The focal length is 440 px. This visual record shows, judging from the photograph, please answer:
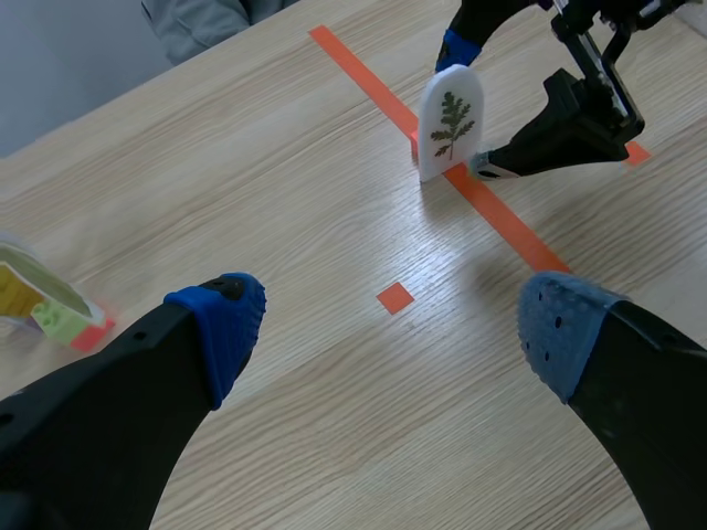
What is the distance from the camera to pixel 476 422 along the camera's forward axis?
0.871 ft

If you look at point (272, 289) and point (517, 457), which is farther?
point (272, 289)

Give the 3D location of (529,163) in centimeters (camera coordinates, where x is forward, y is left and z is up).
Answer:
(26.2, -10.5, 6.7)

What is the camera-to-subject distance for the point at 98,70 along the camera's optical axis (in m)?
0.835

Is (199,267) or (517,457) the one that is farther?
(199,267)

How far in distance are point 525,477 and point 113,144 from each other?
1.582 feet

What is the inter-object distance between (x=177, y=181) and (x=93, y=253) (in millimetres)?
100

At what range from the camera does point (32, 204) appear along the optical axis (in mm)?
439

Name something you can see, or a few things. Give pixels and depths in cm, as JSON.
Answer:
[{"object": "yellow leaf card", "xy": [32, 304], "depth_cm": 32.2}]

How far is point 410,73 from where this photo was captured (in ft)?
1.342

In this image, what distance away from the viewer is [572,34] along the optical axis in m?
0.225

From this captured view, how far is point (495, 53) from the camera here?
397 millimetres

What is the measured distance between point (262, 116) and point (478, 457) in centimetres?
35.4

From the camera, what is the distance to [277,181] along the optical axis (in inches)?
15.11

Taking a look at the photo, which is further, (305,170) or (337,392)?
(305,170)

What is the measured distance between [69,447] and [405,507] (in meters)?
0.231

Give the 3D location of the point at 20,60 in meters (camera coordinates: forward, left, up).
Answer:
(0.757, 0.593, 0.377)

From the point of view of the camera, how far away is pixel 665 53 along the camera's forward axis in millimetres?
358
